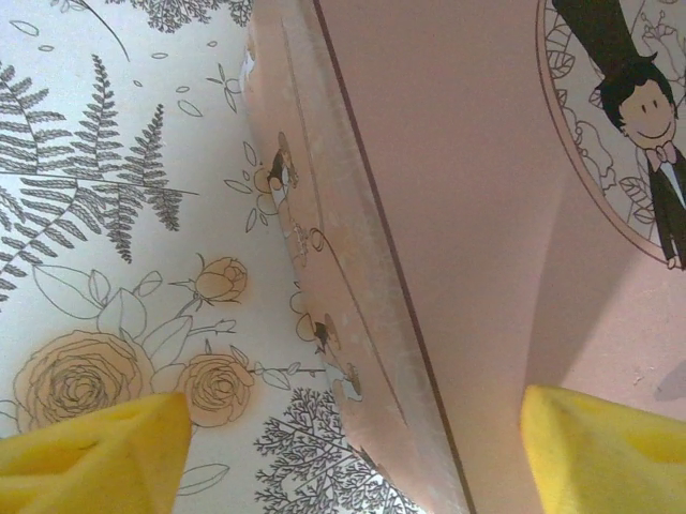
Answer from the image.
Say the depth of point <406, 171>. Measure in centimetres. 9 cm
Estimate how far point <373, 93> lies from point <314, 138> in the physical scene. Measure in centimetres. 2 cm
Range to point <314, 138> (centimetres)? 11 cm
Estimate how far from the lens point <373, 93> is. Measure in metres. 0.09 m
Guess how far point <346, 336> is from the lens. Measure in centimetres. 13 cm
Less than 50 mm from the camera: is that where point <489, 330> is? no
